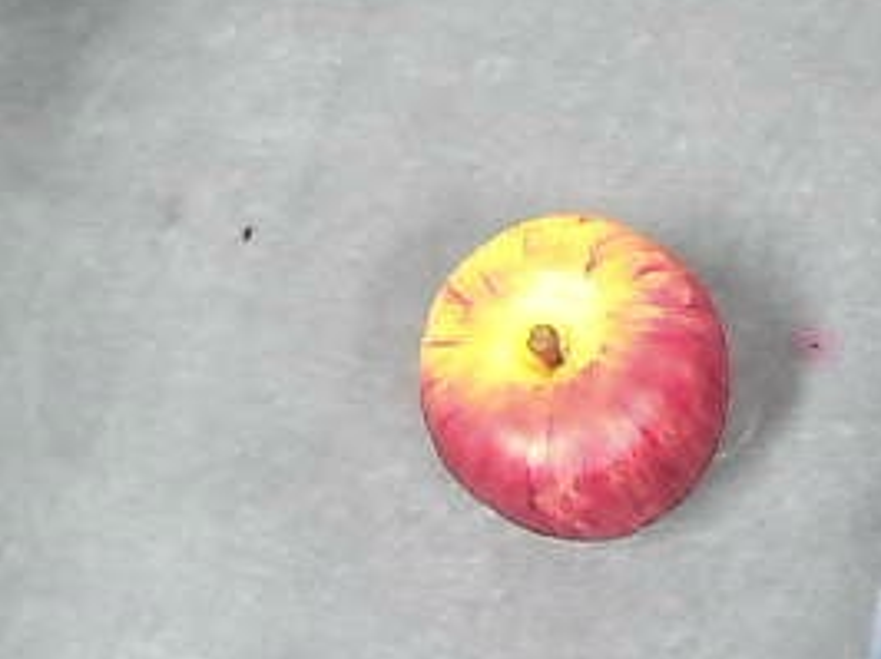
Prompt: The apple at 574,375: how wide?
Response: 6.8 cm.

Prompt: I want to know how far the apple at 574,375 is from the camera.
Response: 32.2 cm.

